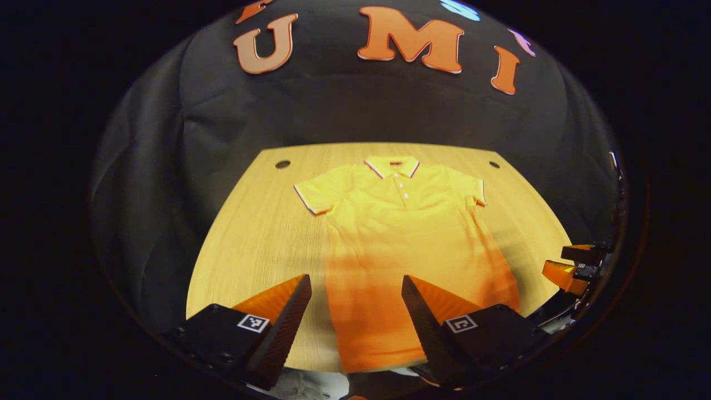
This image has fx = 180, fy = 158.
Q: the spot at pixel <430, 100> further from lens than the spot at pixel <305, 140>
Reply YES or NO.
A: NO
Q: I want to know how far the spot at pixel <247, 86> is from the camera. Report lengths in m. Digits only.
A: 0.442
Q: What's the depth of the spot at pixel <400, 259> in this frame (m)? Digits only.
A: 0.309
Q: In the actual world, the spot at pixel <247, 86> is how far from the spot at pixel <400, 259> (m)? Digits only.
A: 0.786
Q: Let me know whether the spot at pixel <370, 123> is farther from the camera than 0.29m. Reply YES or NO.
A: YES
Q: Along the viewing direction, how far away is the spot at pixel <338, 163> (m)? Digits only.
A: 0.587
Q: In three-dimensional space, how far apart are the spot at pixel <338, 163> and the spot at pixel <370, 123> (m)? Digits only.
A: 0.234
